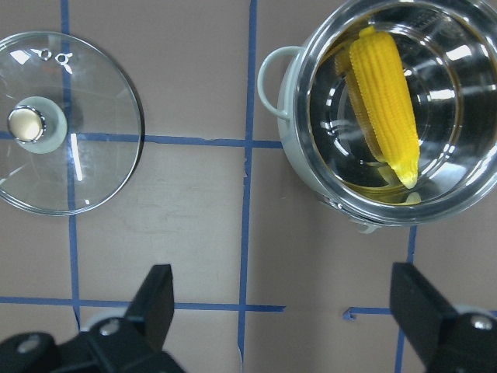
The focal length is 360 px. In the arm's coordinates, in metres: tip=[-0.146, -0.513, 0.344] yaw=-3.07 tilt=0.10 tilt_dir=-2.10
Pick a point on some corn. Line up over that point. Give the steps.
Corn: at (378, 77)
Where the gripper would land: (255, 182)
Error right in the image ≈ 0.129 m
Error up in the image ≈ 0.122 m
Image right, in the arm's axes = (cos(yaw), sin(yaw)) = (cos(-3.07), sin(-3.07)) = (-0.997, -0.072)
Image up, in the arm's axes = (-sin(yaw), cos(yaw)) = (0.072, -0.997)
Move = error right × image right + error up × image up = 0.129 × (-0.997, -0.072) + 0.122 × (0.072, -0.997) = (-0.120, -0.131) m
Goal = tip + move = (-0.146, -0.513) + (-0.120, -0.131) = (-0.266, -0.644) m
Distance to move = √((-0.120)² + (-0.131)²) = 0.178 m
Lined up before moving (within 0.02 m)? 0.178 ≥ 0.02, so no
